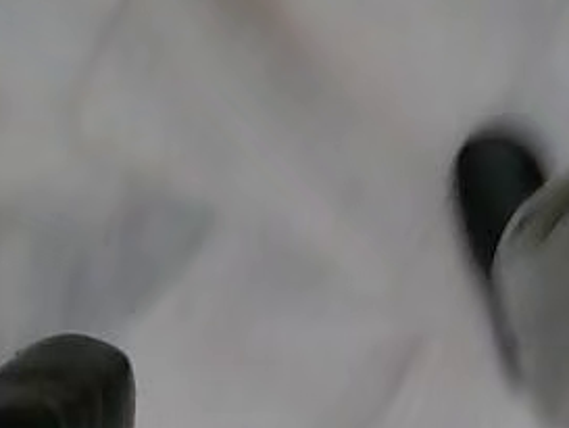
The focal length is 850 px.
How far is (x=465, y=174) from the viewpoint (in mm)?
599

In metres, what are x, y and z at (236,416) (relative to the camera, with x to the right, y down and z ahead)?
(-0.037, 0.160, 0.658)

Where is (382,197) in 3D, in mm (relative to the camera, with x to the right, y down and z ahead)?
(73, -11, 624)

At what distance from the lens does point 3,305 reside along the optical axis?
0.69 m

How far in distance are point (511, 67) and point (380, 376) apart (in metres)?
0.24

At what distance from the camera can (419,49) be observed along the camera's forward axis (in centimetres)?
61.1

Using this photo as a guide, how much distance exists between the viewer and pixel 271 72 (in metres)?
0.63

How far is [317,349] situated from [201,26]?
25.3cm

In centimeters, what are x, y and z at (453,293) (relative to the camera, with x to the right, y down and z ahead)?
(12.6, 5.9, 61.9)

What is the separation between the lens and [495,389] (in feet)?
2.03

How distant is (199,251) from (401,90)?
19.2 cm

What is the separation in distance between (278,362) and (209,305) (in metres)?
0.07

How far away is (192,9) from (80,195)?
0.535 ft

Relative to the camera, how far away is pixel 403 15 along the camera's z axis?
0.61m

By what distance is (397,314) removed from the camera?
62.9 centimetres

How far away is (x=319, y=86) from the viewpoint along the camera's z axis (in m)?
0.63

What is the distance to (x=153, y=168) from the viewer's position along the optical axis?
65.4cm

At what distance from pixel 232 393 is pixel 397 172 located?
213 mm
